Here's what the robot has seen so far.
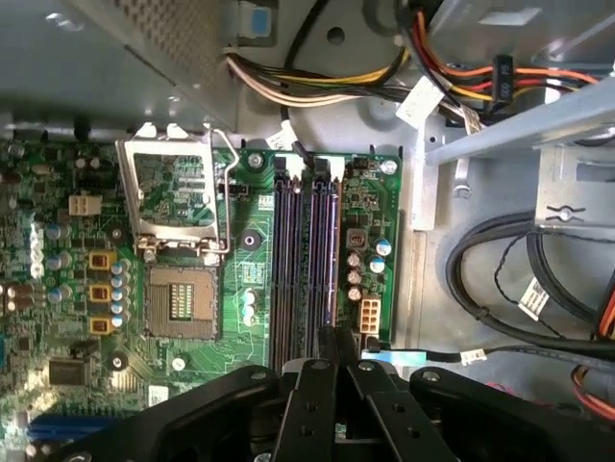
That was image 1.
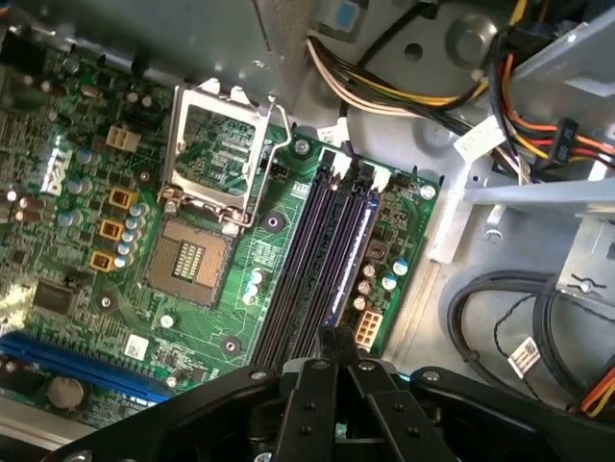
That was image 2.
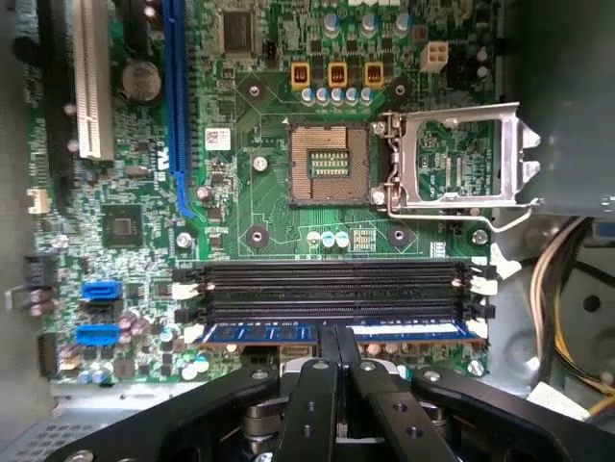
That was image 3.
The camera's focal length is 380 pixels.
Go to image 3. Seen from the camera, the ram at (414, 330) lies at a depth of 19.0 cm.
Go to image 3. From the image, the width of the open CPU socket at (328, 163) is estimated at 4.0 cm.
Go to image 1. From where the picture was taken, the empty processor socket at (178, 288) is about 21.4 cm away.
